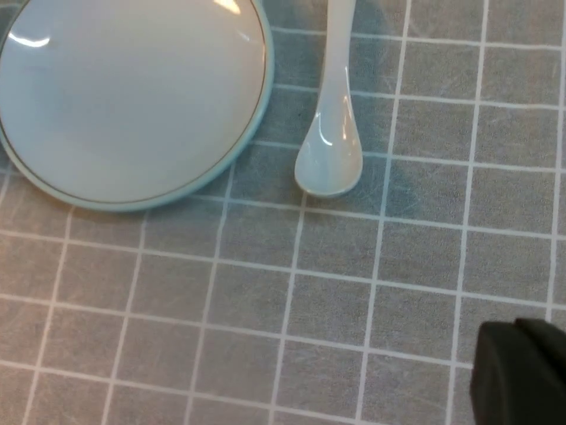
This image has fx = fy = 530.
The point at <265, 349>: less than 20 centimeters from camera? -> no
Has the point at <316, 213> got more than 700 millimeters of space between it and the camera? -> no
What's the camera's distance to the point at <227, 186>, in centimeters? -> The point at <227, 186> sits about 33.5 centimeters away.
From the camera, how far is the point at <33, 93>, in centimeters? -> It's 35.8 centimeters away.
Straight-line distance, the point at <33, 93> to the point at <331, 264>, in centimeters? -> I get 22.1 centimeters.
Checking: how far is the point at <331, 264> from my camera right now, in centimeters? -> 31.4 centimeters, roughly.
